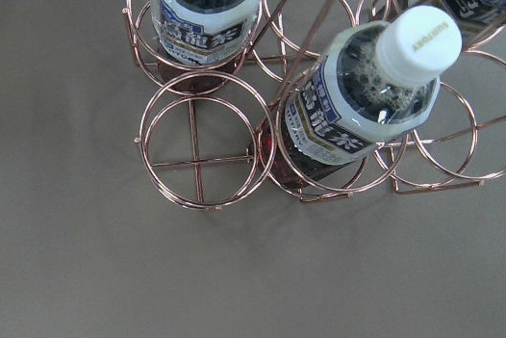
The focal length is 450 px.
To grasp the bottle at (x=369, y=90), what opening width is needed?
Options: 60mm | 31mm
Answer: 60mm
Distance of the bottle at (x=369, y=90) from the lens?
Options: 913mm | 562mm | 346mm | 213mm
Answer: 213mm
